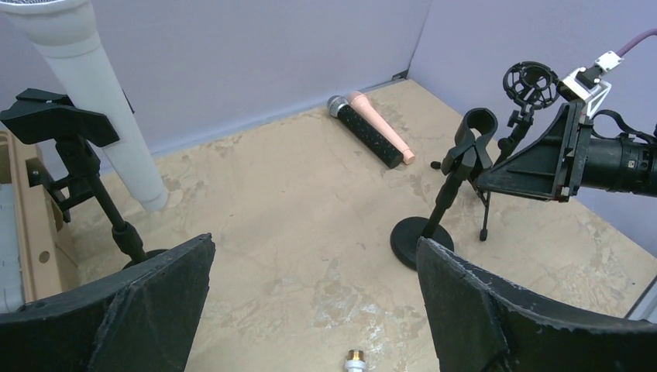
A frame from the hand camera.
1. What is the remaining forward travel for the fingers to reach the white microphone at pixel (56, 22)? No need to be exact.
Approx. 12 cm.
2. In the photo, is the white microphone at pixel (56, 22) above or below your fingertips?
The white microphone at pixel (56, 22) appears above the fingertips in the photo.
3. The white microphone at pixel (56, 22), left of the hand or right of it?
Left, as far as I can tell.
